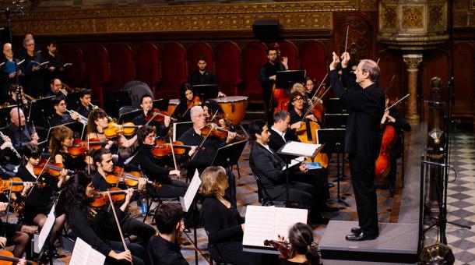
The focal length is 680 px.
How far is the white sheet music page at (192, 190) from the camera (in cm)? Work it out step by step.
Opposite edges: (199, 174), (182, 208)
Physical size ≈ 33.6 cm
Size in pixels = √((199 - 182)² + (208 - 174)²) = 38 px
Distance from the camera = focal length · physical size / size in pixels = 680 · 33.6 / 38 = 601.3 cm
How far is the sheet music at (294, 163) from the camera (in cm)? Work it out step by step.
Opposite edges: (282, 168), (306, 157)
Physical size ≈ 27.5 cm
Size in pixels = √((306 - 282)² + (168 - 157)²) = 26 px
Distance from the camera = focal length · physical size / size in pixels = 680 · 27.5 / 26 = 719.2 cm
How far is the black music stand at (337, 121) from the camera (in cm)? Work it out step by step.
Opposite edges: (323, 119), (347, 119)
Physical size ≈ 29.8 cm
Size in pixels = 347 - 323 = 24 px
Distance from the camera = focal length · physical size / size in pixels = 680 · 29.8 / 24 = 844.3 cm
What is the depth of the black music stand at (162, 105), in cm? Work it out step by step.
Opposite edges: (153, 104), (168, 104)
Physical size ≈ 23.0 cm
Size in pixels = 168 - 153 = 15 px
Distance from the camera = focal length · physical size / size in pixels = 680 · 23.0 / 15 = 1042.7 cm
